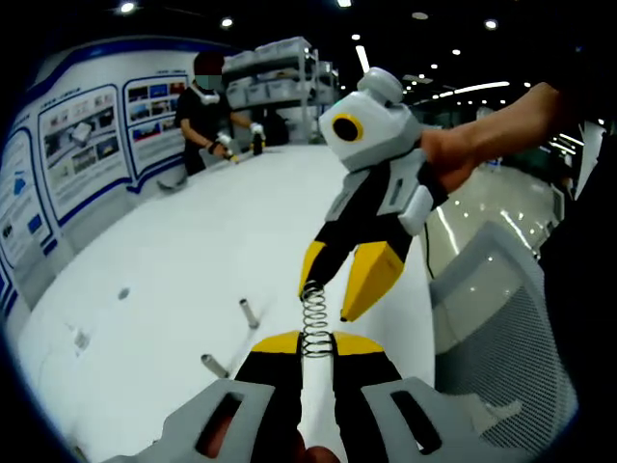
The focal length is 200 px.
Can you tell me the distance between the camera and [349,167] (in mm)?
188

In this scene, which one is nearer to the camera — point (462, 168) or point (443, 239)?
point (462, 168)

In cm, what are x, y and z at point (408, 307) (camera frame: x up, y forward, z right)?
(-11.1, 28.5, 15.2)

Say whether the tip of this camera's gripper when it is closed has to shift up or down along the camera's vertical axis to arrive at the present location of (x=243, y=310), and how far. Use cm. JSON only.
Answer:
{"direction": "down", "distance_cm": 3.7}

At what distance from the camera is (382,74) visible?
0.120 meters

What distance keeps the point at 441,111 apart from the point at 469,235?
16.623ft

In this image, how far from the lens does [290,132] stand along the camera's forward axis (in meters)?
2.132

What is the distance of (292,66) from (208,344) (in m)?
2.835

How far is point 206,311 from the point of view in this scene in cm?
29.2

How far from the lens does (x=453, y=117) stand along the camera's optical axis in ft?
14.239

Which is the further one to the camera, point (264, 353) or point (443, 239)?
point (443, 239)

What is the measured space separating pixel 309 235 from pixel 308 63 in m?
2.667

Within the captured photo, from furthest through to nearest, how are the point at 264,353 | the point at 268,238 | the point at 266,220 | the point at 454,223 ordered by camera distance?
the point at 454,223, the point at 266,220, the point at 268,238, the point at 264,353

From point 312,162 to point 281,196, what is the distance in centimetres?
47.4

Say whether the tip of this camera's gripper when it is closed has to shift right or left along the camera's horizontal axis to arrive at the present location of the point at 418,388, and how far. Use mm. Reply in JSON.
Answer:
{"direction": "right", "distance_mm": 32}

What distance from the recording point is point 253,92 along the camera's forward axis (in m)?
2.011

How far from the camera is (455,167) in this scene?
16.2cm

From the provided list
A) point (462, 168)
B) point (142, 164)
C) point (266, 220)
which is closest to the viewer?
point (462, 168)

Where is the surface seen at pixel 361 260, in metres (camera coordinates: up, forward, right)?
(-0.015, 0.122, 0.030)

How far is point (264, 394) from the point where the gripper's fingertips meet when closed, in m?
0.068

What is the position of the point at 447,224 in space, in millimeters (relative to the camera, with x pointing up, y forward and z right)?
(147, 2046, 1616)

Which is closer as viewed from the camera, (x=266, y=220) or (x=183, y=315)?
(x=183, y=315)

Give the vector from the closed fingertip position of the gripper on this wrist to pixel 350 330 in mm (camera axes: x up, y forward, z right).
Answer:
(-73, 148, 51)

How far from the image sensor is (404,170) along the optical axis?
0.137 m

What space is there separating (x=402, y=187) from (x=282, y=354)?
0.412 feet

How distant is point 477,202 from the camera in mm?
2560

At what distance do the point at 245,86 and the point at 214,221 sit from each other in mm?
2412
